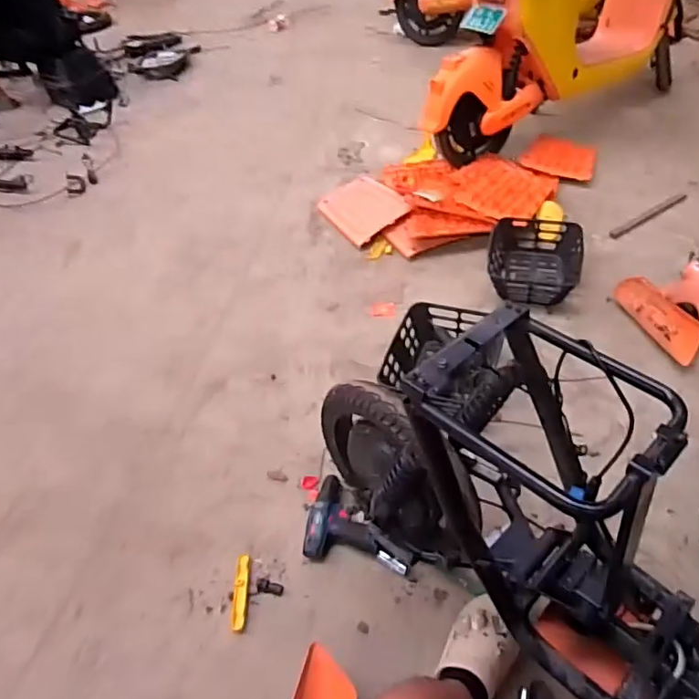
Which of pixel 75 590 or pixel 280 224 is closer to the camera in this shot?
pixel 75 590

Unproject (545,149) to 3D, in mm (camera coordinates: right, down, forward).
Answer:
(831, -848, 2290)

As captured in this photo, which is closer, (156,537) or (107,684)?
(107,684)

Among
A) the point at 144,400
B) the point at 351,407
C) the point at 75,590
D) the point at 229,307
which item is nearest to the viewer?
the point at 351,407

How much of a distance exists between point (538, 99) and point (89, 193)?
1957mm

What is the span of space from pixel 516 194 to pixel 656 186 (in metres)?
0.64

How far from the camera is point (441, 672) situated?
0.92 metres

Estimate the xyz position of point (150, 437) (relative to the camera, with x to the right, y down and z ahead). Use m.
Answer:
(-0.507, 0.228, 1.499)

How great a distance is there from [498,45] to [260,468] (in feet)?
5.87

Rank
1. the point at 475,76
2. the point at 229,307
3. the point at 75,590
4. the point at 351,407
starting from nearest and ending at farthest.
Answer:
the point at 351,407
the point at 75,590
the point at 229,307
the point at 475,76

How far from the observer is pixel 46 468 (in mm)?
1489

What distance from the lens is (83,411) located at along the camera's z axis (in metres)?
1.60

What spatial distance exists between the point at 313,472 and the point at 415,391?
77.0 cm

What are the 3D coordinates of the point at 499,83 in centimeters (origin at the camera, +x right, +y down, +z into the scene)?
(59.1, -104.0, 214.5)

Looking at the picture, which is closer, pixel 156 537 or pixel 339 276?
pixel 156 537

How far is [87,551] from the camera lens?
1278 mm

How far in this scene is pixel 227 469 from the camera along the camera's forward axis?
1386 mm

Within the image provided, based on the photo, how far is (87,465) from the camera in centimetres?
147.4

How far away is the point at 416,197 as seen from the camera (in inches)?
83.17

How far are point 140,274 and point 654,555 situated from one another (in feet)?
5.87

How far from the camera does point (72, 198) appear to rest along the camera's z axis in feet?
8.28

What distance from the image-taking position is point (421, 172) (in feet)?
7.78

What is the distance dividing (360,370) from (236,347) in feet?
1.30
